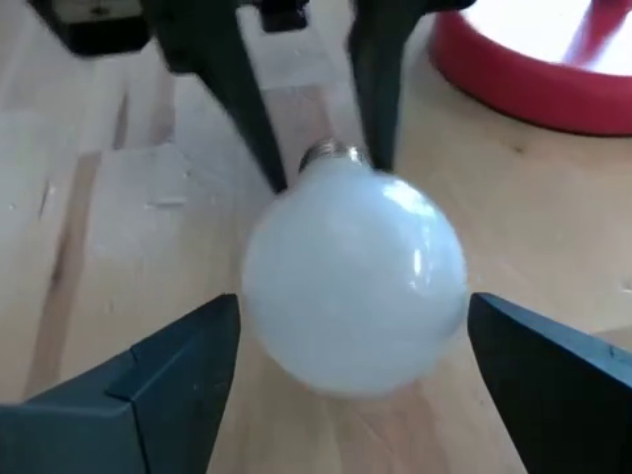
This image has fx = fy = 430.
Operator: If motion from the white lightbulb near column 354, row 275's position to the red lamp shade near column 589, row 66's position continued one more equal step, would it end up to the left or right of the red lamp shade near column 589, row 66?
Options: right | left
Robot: right
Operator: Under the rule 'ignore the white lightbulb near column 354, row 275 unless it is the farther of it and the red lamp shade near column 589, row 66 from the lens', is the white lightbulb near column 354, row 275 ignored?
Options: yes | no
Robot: yes
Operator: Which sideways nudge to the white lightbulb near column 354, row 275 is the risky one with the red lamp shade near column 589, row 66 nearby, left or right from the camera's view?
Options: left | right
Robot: right
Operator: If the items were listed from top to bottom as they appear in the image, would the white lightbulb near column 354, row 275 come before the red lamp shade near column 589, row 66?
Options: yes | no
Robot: no
